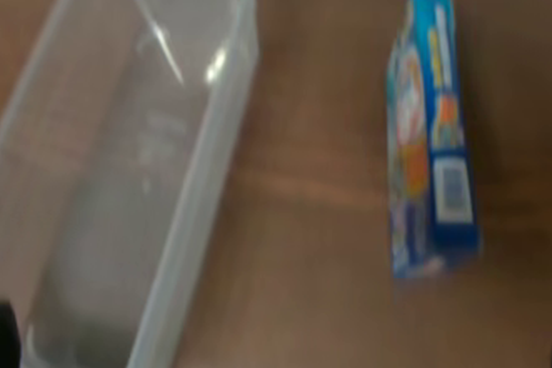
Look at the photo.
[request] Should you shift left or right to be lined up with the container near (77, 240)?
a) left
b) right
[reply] a
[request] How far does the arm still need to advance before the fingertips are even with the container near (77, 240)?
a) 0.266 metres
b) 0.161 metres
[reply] a
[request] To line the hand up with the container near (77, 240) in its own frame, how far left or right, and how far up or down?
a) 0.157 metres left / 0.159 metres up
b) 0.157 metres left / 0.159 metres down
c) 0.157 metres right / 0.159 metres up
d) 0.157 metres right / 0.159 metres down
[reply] b
